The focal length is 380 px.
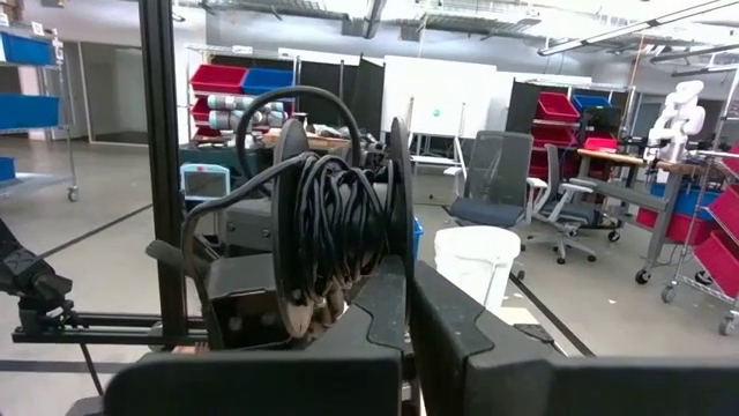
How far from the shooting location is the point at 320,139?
2372 mm

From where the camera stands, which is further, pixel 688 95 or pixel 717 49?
pixel 717 49

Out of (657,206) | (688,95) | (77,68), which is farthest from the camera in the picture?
(77,68)

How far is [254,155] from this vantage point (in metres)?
2.345

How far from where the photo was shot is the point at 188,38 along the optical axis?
5.120 m

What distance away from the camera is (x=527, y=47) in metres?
5.313

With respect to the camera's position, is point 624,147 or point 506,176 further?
point 624,147

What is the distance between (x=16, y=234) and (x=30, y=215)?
0.483 meters

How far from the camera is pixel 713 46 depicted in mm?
4844

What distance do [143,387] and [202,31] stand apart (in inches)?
240.25

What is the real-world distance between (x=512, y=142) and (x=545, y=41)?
3.331 m

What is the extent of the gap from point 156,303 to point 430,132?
372.7cm

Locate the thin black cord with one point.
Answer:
[336,232]

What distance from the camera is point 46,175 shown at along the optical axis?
147.75 inches

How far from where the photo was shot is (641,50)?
4956 millimetres

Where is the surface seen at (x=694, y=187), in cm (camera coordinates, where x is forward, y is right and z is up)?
(272.1, 238.2, 16.1)

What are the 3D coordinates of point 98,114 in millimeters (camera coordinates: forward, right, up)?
(5496, -4054, 1407)

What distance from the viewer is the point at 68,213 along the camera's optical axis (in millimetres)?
3380
